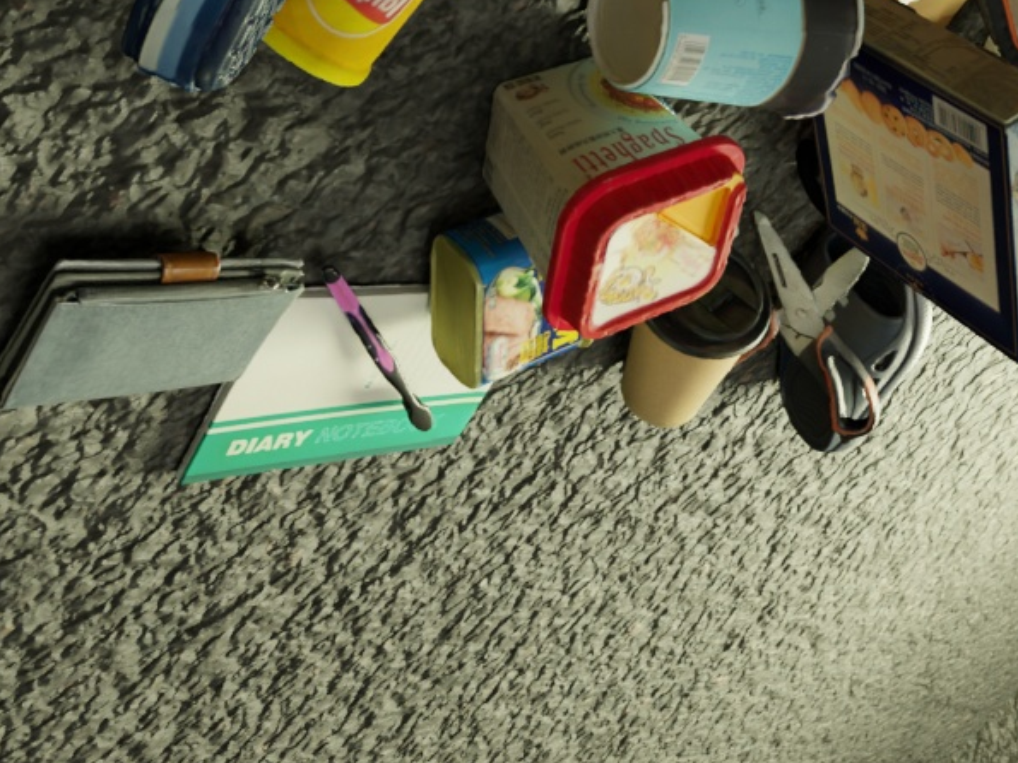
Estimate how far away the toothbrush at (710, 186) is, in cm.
101.2
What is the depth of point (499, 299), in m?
0.90
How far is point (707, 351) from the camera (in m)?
1.04
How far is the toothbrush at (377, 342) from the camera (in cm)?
91.9
